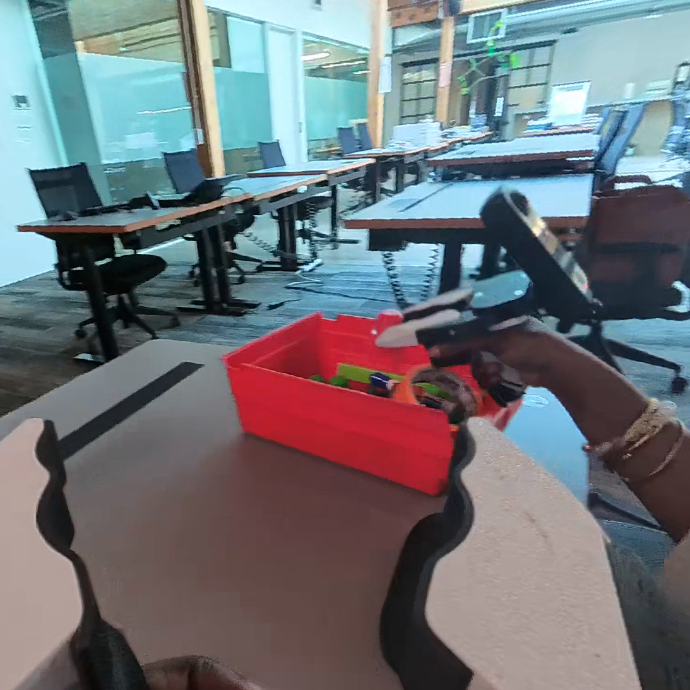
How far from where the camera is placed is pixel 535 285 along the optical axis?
47.7 cm

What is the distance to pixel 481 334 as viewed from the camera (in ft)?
1.640

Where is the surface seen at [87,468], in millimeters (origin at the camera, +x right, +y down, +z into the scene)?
(-311, 149, 556)

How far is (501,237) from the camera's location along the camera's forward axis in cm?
47.2

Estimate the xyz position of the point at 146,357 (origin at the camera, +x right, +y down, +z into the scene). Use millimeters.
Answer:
(-369, 28, 908)

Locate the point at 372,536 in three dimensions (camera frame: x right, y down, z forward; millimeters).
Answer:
(24, 178, 451)

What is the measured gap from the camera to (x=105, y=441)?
61.6 cm

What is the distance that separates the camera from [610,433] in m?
0.455

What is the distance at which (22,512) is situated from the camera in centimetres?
7.8

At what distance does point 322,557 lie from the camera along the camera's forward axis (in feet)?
1.385

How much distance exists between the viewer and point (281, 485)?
1.719ft

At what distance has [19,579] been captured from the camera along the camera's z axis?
6.5 centimetres
